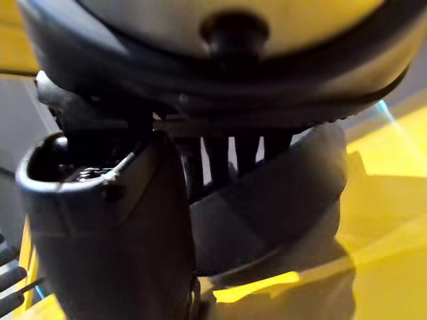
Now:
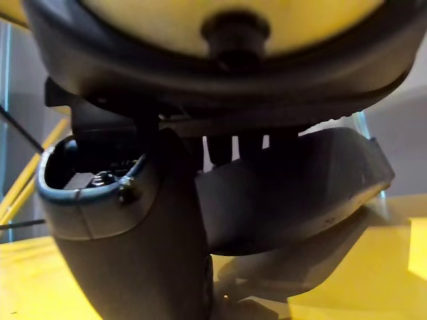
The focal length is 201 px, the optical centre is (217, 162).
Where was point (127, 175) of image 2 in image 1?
moved
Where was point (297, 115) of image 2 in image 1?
on the gripper
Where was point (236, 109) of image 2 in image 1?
on the gripper
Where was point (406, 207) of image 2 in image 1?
out of view
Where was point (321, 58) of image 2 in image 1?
on the gripper
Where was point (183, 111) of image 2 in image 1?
on the gripper
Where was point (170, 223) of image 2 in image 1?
on the gripper
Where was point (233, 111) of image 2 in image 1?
on the gripper
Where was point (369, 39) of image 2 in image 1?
on the gripper
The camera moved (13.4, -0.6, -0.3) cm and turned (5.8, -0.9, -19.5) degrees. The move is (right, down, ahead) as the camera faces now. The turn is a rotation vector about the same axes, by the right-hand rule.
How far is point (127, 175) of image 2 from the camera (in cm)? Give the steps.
In image 1: it moved, so can't triangulate
Depth ≈ 5.2 cm
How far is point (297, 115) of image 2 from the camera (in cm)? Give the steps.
In image 1: it moves with the camera, so can't triangulate
Depth ≈ 7.0 cm
